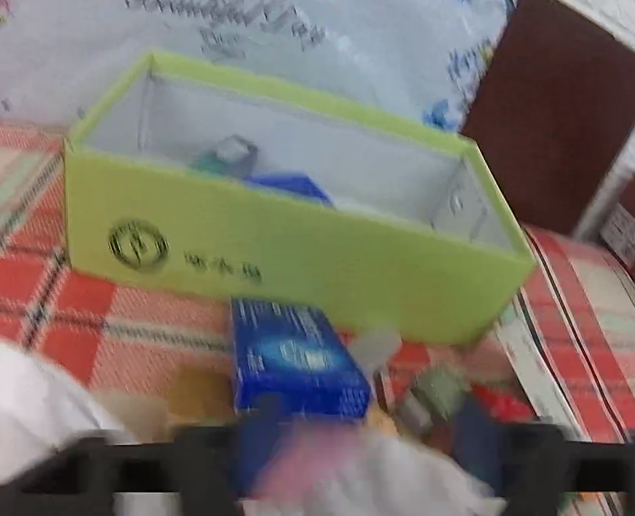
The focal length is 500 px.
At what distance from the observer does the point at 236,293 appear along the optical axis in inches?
11.52

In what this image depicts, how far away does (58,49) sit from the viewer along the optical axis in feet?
1.212

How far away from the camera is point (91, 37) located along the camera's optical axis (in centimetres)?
36.8

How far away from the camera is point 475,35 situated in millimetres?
403

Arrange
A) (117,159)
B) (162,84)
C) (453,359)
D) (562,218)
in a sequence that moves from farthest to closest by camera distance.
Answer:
(562,218) > (162,84) > (453,359) > (117,159)

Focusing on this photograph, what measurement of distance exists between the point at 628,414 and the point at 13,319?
441 mm

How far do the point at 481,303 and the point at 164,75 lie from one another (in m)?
0.286

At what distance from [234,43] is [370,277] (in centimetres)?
24.3

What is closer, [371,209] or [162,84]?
[162,84]

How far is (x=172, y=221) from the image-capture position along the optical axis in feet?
0.845

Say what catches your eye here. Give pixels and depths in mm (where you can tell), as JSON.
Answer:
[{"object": "green open box", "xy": [309, 255], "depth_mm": 273}, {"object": "white gloves", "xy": [22, 402], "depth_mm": 146}, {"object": "blue box", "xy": [297, 365]}]

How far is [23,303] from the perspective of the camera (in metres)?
0.251

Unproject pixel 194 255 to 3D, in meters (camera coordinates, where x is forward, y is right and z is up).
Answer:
(0.274, -0.069, 0.002)

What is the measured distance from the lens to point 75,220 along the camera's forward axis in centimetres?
25.6

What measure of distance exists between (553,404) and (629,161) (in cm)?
42.6

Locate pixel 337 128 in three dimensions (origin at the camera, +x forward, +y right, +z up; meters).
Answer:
(0.385, 0.014, 0.102)

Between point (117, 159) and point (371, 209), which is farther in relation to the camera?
point (371, 209)

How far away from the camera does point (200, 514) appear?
0.067 metres
